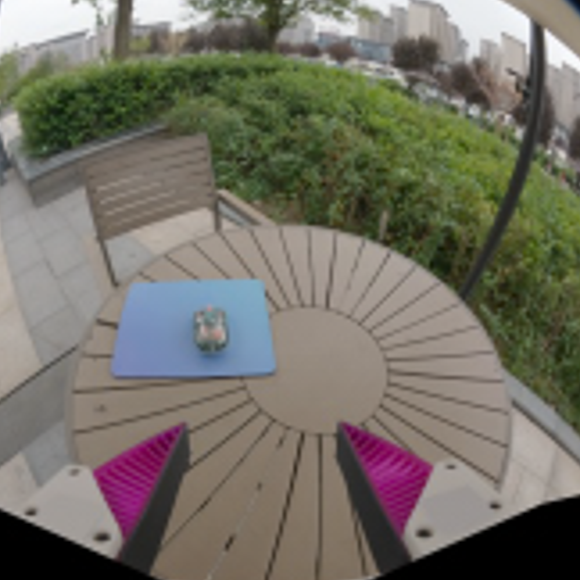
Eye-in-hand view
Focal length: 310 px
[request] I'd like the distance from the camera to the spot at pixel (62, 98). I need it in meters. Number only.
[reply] 1.98
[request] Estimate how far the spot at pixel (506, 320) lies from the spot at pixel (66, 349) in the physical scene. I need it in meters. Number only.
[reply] 2.39
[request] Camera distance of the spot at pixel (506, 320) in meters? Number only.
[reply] 1.52
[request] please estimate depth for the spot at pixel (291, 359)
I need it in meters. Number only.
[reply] 0.50
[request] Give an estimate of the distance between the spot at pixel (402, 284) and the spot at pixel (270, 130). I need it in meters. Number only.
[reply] 2.23
